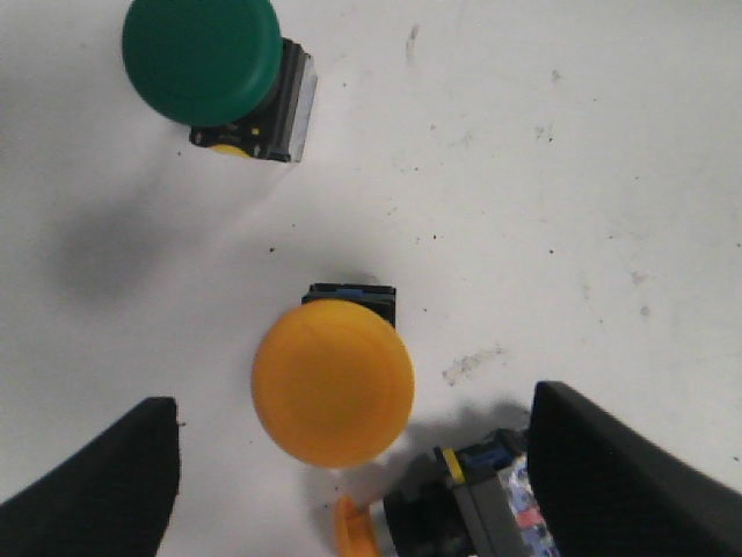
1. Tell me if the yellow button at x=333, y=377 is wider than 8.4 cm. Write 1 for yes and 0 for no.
0
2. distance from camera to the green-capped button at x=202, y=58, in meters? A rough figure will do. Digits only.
0.15
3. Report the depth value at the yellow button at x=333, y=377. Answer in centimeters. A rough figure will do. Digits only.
14
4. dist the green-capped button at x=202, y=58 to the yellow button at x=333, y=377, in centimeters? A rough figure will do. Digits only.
9
